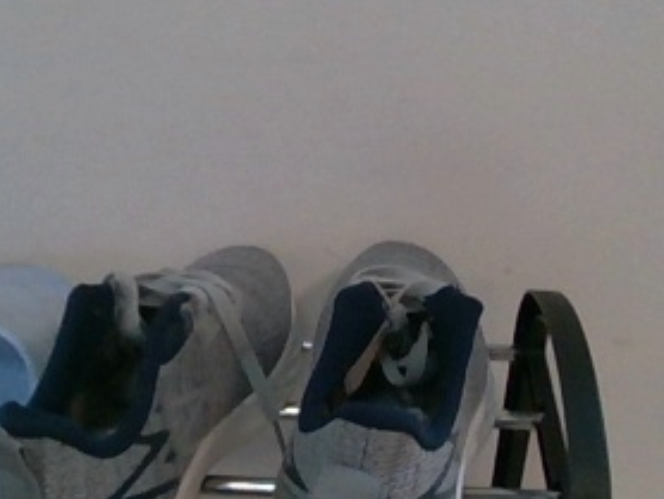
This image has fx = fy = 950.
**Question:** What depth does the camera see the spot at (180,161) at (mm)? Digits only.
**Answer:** 559

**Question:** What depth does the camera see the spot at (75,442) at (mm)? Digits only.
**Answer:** 340

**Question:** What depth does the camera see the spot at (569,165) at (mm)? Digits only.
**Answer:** 560

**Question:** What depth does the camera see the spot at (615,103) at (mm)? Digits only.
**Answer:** 544

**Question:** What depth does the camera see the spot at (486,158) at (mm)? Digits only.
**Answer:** 558

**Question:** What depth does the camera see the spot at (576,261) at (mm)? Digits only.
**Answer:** 586

